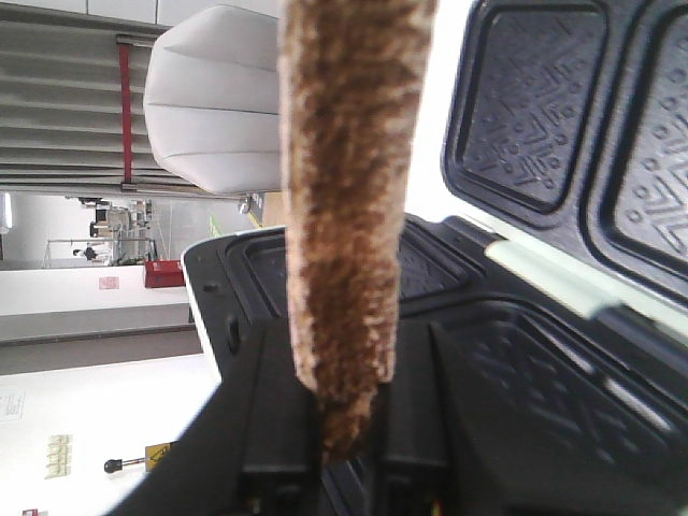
Taking depth into account, the spot at (314, 212) and the spot at (501, 327) are 7.8 inches apart.
Taking depth into account, the spot at (522, 53) and the spot at (205, 74) are 48.9 inches apart.
Taking depth into account, the spot at (643, 171) and the spot at (199, 413) are 9.1 inches apart.
Looking through the camera, the spot at (314, 212) is about 2.8 inches away.
The spot at (643, 171) appears at a camera distance of 9.5 inches.
In camera coordinates, the spot at (522, 53) has a depth of 12.3 inches.
The z-distance from the camera to the spot at (205, 74) is 55.7 inches.
The range from the camera to the spot at (647, 345) is 8.7 inches.
